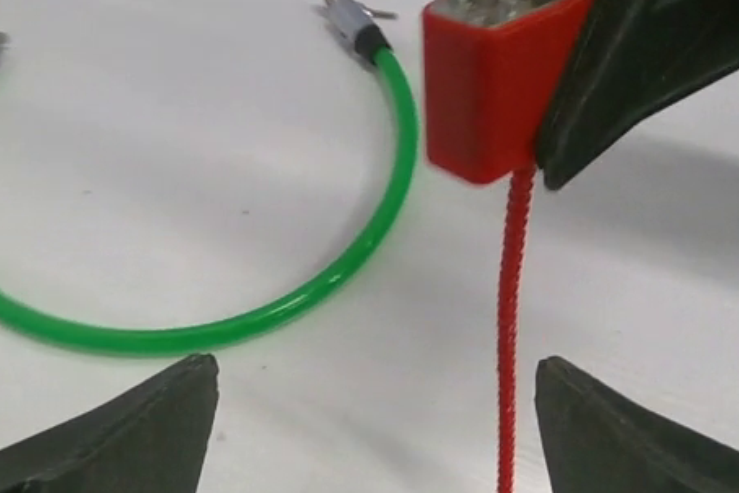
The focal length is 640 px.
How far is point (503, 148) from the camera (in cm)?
11.6
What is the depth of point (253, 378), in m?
0.295
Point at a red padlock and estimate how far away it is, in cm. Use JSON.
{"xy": [495, 54], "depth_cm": 10.2}
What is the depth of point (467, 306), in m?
0.316
